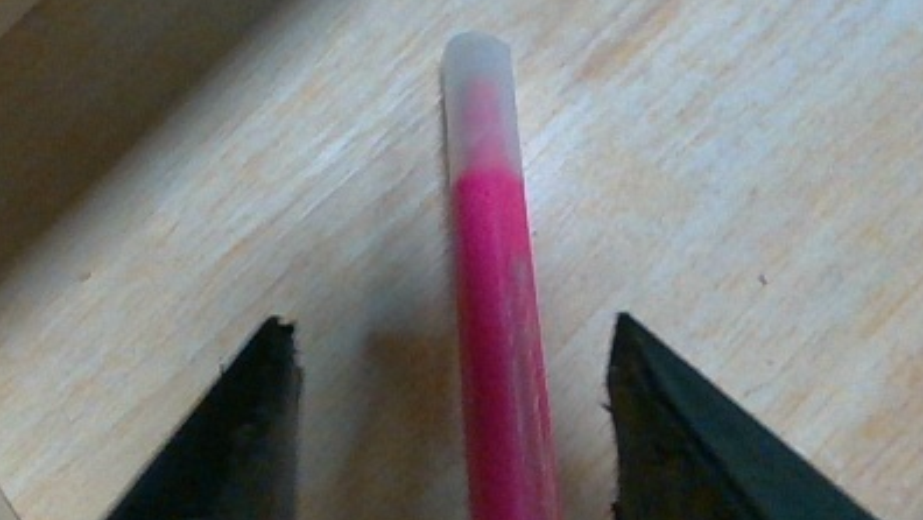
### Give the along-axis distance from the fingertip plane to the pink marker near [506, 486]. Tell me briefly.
35 millimetres along the approach axis.

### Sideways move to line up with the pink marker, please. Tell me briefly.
Roughly 19 millimetres right for the pink marker.

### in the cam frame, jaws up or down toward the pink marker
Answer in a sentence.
Go down to aim at the pink marker.

